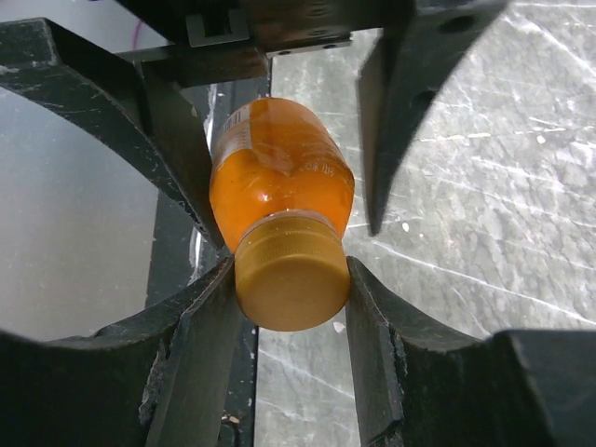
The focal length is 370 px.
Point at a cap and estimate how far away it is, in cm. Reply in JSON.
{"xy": [292, 274], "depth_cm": 11.6}
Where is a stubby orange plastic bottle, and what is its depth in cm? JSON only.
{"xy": [282, 191], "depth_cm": 13.2}
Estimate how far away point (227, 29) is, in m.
0.129
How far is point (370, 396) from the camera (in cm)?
8.7
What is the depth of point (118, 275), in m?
0.375
